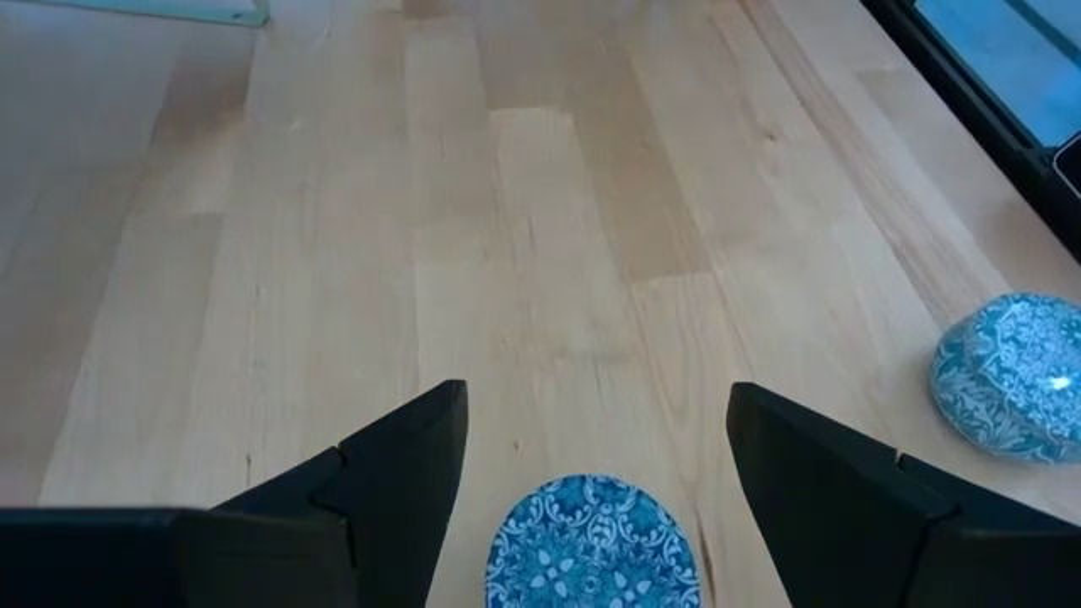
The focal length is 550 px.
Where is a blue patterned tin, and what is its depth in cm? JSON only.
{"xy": [590, 544], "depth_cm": 16.4}
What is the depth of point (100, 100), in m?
0.321
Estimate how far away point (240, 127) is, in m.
0.312
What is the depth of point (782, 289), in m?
0.263
